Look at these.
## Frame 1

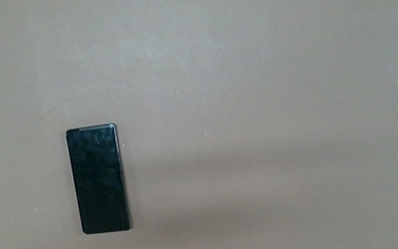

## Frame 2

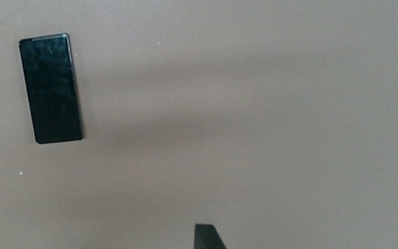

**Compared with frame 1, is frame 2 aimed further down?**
Yes

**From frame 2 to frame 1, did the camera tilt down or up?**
Up

